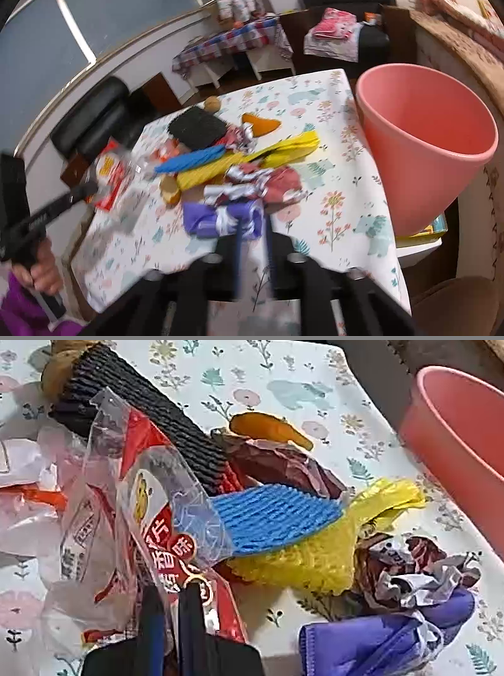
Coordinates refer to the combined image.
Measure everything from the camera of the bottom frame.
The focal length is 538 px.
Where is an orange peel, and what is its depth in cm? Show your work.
Position in the image: (265, 427)
Edge pixels: (229, 420), (309, 437)
Span in pixels = √((309 - 229)² + (437 - 420)²) = 82 px
Physical span ≈ 5.3 cm
Depth = focal length · physical span / span in pixels = 538 · 5.3 / 82 = 34.8 cm
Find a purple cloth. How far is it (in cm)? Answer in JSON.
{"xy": [379, 643], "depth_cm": 22.4}
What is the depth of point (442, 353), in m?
0.948
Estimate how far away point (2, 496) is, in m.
0.217
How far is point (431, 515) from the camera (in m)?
0.352
